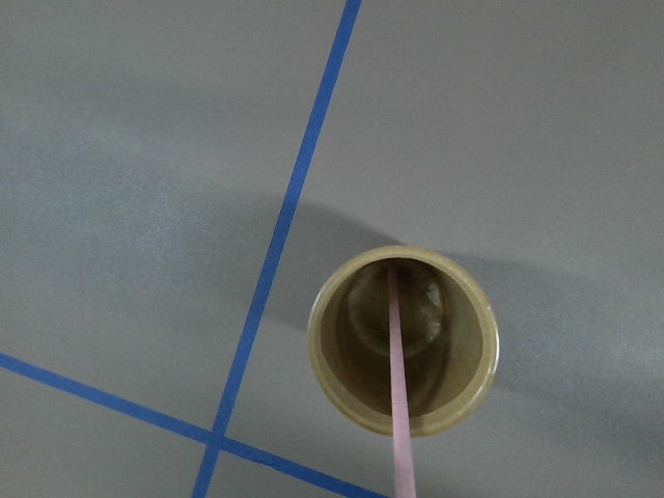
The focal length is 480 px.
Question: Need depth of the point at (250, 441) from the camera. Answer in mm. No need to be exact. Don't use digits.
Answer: three hundred forty-three millimetres

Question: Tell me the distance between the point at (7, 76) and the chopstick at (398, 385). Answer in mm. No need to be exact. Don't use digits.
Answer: three hundred sixty-four millimetres

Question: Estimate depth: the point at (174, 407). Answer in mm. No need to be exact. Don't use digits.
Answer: three hundred forty-eight millimetres

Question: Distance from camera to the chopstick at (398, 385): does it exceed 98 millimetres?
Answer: yes

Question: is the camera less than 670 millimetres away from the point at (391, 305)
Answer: yes

